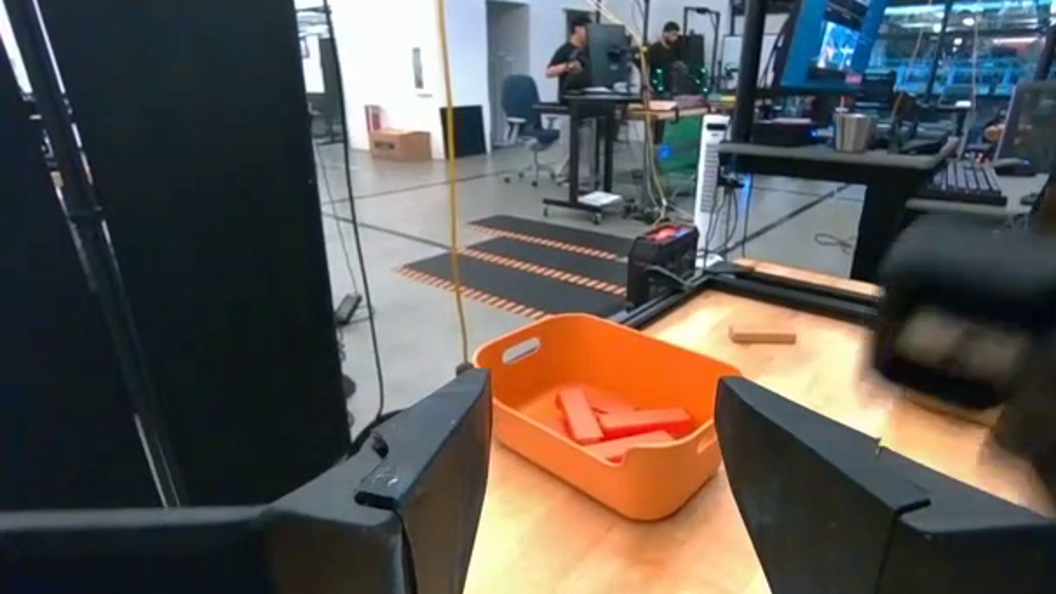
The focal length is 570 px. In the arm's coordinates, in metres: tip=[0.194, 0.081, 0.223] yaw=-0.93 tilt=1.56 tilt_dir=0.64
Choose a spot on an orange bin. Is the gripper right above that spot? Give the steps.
Orange bin: at (602, 427)
Where the gripper would land: below the picture
Error right in the picture ≈ 0.024 m
Error up in the picture ≈ 0.309 m
Picture right, in the arm's axes = (cos(yaw), sin(yaw)) = (cos(-0.93), sin(-0.93)) = (0.598, -0.802)
Picture up, in the arm's axes = (-sin(yaw), cos(yaw)) = (0.802, 0.598)
Move = error right × picture right + error up × picture up = 0.024 × (0.598, -0.802) + 0.309 × (0.802, 0.598) = (0.262, 0.166) m
Target = tip + move = (0.194, 0.081) + (0.262, 0.166) = (0.456, 0.247) m
Length of the move = √(0.262² + 0.166²) = 0.310 m
Lined up (within 0.02 m)? 0.310 ≥ 0.02, so no
